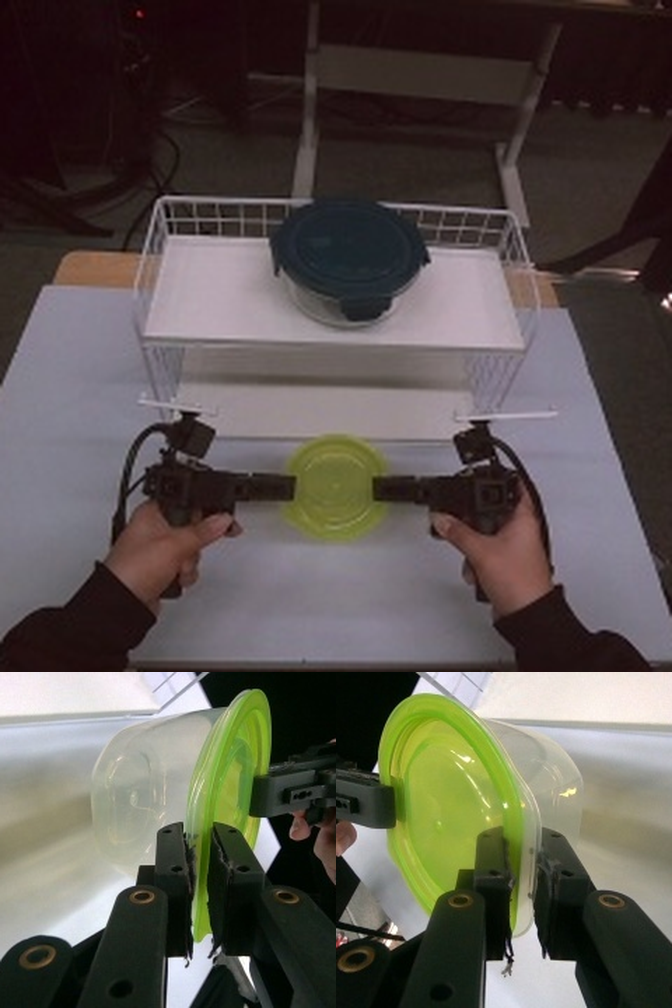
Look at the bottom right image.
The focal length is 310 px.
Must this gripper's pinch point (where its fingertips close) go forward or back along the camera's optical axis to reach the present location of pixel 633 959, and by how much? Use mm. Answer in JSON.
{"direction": "back", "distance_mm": 59}

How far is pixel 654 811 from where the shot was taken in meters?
0.198

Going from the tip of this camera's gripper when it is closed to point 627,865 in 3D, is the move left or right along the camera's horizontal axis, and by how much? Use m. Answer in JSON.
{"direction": "right", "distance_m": 0.076}

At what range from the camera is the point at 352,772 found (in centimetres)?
18.3

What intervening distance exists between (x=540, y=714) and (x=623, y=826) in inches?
5.14

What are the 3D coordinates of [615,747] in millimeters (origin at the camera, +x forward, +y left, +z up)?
(231, -83, 69)

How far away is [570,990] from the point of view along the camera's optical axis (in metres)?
0.195

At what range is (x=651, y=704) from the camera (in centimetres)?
20.8

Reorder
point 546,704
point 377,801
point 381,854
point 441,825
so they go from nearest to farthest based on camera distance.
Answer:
point 441,825, point 377,801, point 546,704, point 381,854

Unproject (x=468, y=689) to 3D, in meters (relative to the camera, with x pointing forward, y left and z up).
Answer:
(0.392, 0.047, 0.196)

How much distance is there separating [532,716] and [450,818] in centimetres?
19.0

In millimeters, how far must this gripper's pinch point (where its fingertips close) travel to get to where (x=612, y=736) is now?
168

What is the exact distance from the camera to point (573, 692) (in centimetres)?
25.6

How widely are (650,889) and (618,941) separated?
0.143 m

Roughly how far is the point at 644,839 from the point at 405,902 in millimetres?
253

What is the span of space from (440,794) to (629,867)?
0.435 feet

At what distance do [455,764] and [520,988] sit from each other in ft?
0.565

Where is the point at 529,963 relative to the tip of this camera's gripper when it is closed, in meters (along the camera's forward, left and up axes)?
(0.105, -0.015, -0.082)

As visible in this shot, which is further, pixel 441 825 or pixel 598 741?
pixel 598 741

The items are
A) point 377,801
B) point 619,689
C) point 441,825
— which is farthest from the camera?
point 619,689

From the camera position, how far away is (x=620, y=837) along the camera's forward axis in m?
0.206

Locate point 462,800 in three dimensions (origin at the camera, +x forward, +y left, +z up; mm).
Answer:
(115, 16, 15)

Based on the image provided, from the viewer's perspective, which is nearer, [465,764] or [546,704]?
[465,764]

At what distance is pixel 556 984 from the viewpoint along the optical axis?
201mm

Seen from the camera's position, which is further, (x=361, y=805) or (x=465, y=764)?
(x=361, y=805)

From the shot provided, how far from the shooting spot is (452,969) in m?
0.050

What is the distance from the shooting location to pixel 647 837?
0.195m
